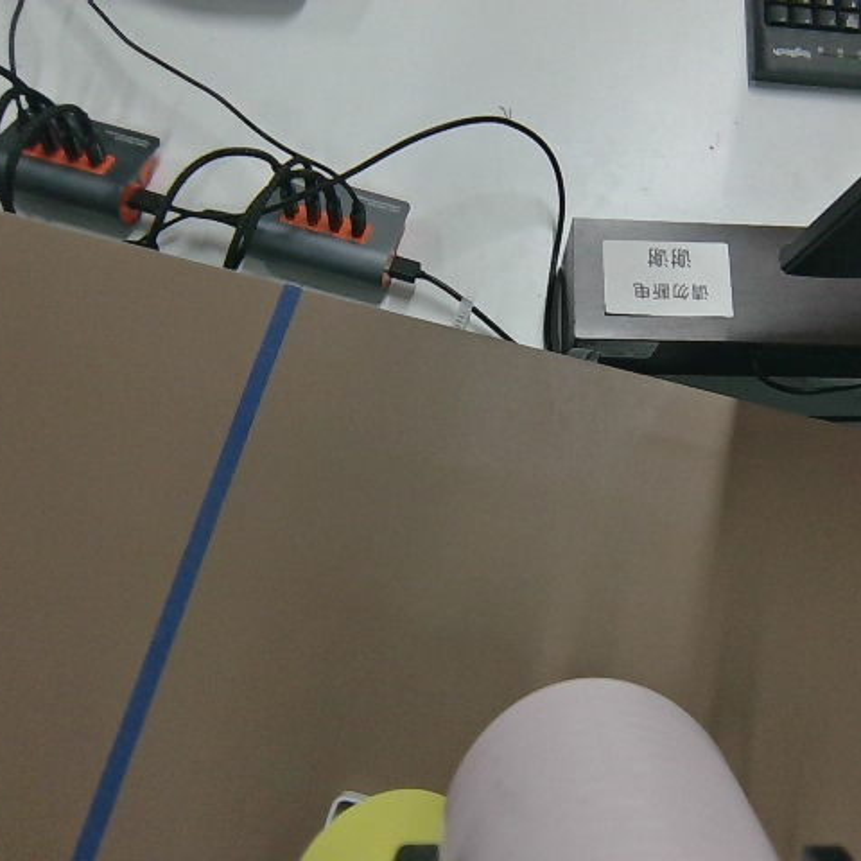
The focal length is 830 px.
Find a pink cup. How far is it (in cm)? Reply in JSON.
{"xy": [600, 779], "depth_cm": 15.6}
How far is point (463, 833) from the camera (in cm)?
16.3
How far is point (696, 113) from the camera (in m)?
0.624
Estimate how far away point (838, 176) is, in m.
0.622
